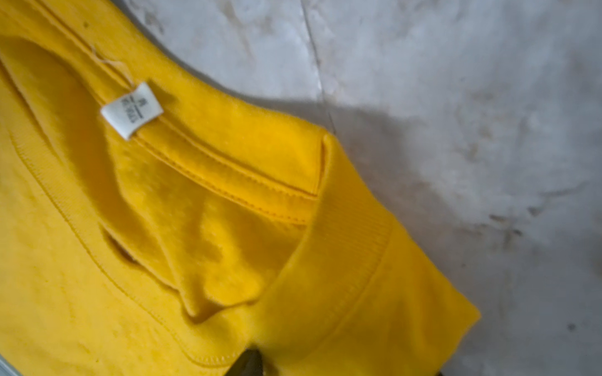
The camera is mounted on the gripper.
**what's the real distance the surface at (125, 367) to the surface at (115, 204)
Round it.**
About 0.10 m, straight-line.

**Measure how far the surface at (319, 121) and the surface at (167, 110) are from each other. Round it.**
Approximately 0.05 m.

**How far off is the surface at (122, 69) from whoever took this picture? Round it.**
The camera is 0.10 m from the surface at (122, 69).

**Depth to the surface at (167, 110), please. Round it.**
It's 0.10 m away.

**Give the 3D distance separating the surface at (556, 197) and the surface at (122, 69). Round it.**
My estimate is 0.13 m.

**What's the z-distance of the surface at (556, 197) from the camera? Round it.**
It's 0.06 m away.

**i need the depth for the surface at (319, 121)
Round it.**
Estimated at 0.08 m.

